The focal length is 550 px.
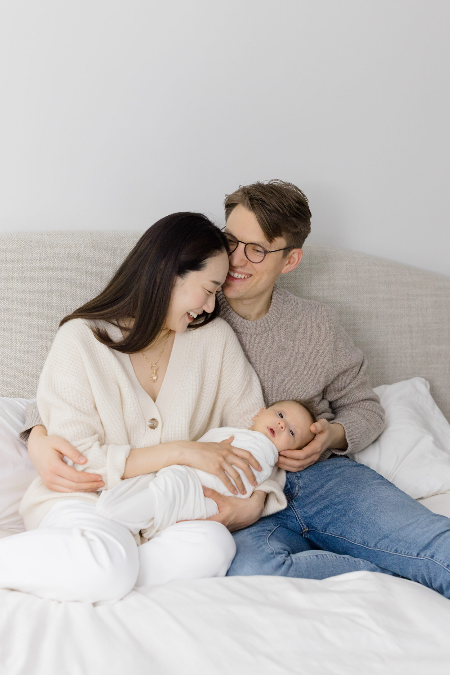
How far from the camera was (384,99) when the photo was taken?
2259 mm

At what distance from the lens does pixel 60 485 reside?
4.36 feet

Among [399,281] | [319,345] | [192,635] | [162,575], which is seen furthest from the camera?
[399,281]

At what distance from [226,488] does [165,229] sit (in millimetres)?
710

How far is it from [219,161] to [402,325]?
0.97 meters

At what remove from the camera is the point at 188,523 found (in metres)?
1.29

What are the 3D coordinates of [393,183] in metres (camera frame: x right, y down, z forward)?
(0.72, -0.66, 2.34)

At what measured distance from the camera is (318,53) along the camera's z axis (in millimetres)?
2135

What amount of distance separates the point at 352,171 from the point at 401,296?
56 centimetres

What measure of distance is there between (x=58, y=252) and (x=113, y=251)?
0.18 m

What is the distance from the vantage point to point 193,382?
5.21ft

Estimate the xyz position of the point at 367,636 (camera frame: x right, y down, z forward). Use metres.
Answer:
(0.26, 0.54, 0.98)

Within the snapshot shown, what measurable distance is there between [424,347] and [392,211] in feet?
2.00

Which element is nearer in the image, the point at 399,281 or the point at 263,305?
the point at 263,305

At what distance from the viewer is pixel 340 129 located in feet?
7.30

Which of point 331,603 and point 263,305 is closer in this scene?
point 331,603

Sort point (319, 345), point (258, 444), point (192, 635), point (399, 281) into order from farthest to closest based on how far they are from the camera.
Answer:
1. point (399, 281)
2. point (319, 345)
3. point (258, 444)
4. point (192, 635)

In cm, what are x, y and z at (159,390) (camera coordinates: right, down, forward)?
(-19, 15, 157)

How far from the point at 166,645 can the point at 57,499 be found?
21.2 inches

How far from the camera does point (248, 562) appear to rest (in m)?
1.29

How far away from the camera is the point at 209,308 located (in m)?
1.55

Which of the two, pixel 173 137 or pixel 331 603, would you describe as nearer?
pixel 331 603

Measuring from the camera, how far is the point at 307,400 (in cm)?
181
